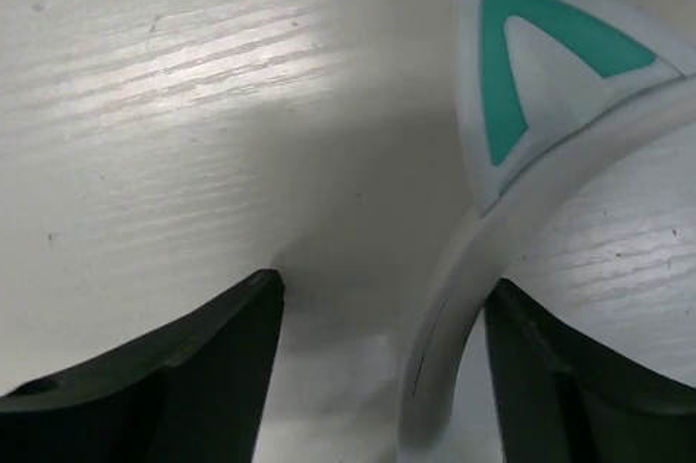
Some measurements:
do i go right to grab the cat ear seen at 551,49?
=> Yes
The cat ear seen at 551,49: how far in front of the fingers, along the direction the hand points?
=> Around 1.4 centimeters forward.
